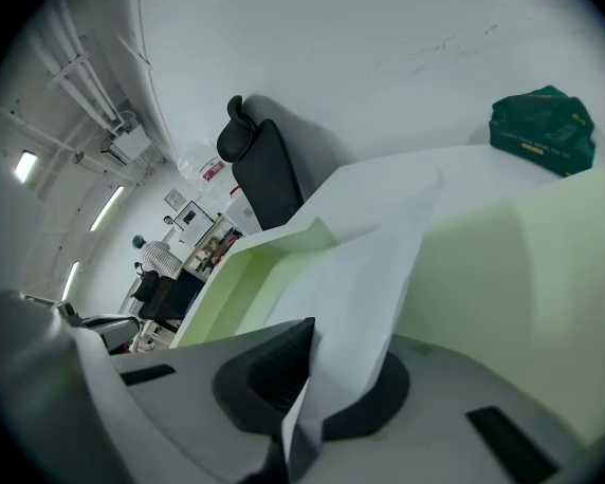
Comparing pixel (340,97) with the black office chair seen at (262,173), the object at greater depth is the black office chair seen at (262,173).
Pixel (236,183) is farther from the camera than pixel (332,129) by 77 centimeters.
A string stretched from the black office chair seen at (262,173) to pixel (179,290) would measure 146 centimeters.
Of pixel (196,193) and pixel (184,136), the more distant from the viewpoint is pixel (196,193).
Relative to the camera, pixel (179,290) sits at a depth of 132 centimeters.
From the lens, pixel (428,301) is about 11 centimeters away.
